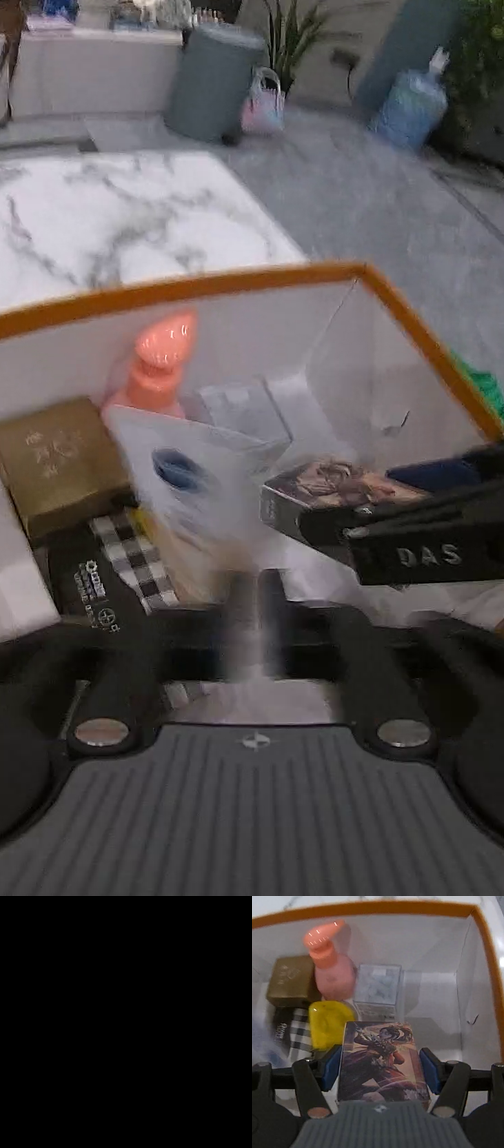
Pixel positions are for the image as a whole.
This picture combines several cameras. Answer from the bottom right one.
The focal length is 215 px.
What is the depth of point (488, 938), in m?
0.150
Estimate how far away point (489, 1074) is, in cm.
8.4
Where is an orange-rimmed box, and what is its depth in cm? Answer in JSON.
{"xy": [357, 908], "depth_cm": 18.4}
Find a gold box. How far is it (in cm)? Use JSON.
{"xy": [290, 982], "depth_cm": 23.2}
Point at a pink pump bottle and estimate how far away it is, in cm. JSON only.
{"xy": [333, 971], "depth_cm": 21.8}
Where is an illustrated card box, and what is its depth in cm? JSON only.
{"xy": [381, 1059], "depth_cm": 13.1}
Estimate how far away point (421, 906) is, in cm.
17.7
